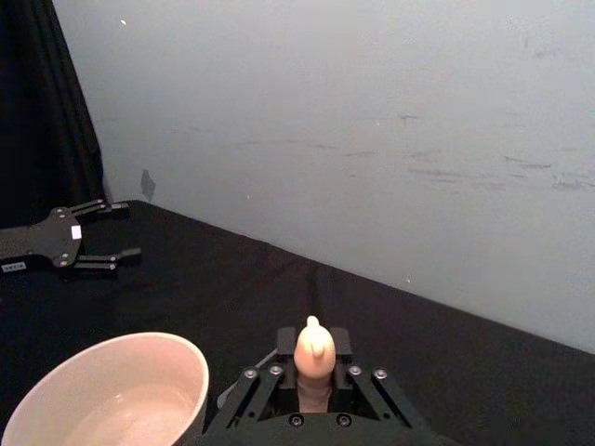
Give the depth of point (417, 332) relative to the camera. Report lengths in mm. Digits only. 397
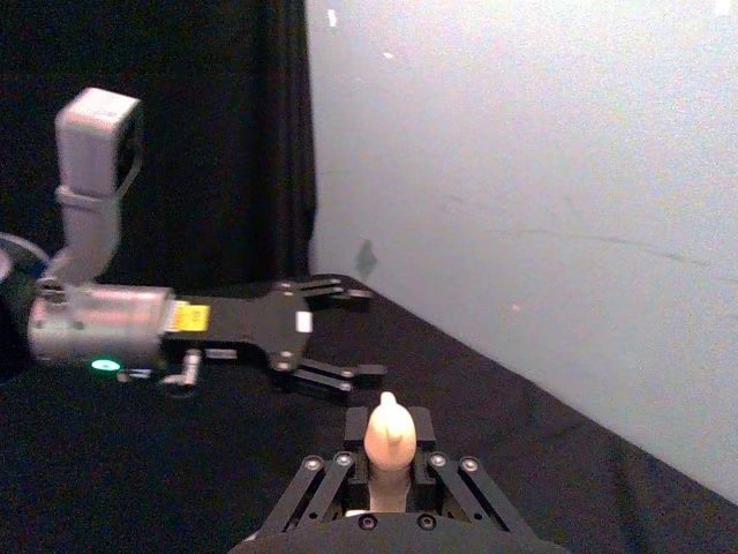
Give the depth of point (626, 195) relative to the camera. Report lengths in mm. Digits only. 395
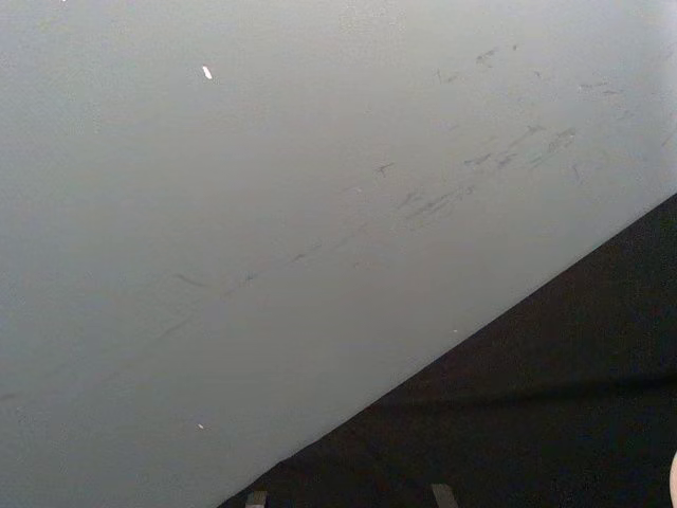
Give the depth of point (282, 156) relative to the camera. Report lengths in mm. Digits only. 370
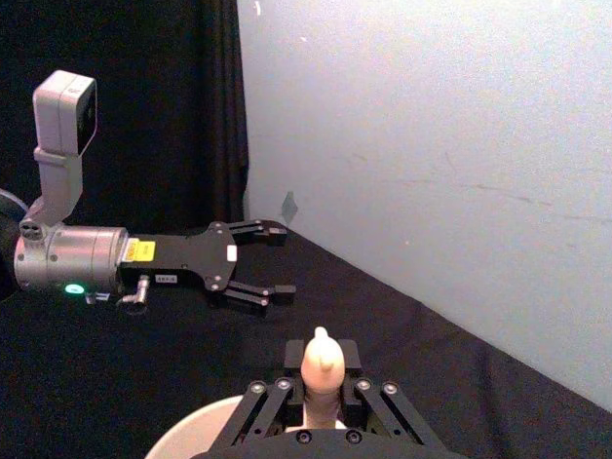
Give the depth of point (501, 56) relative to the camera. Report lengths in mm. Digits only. 395
